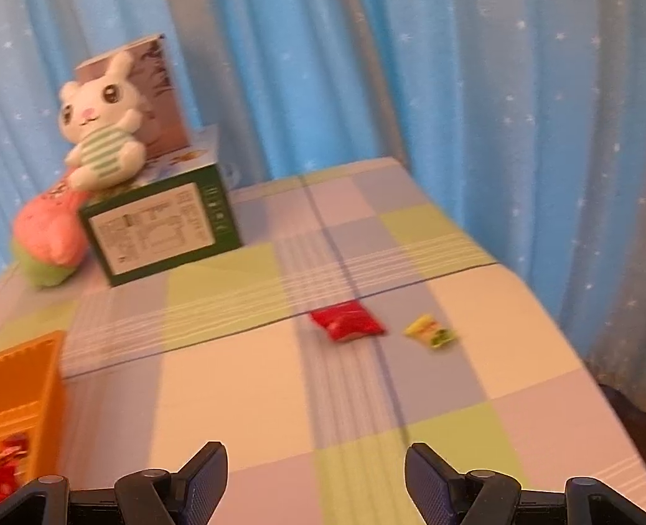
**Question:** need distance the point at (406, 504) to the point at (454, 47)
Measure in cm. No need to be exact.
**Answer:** 78 cm

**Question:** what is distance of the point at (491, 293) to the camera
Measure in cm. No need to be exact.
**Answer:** 46 cm

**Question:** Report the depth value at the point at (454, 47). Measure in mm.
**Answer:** 782 mm

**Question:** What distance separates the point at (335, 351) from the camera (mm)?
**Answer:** 436 mm

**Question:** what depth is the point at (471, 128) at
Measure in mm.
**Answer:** 861 mm

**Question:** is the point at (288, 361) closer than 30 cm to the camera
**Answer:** No

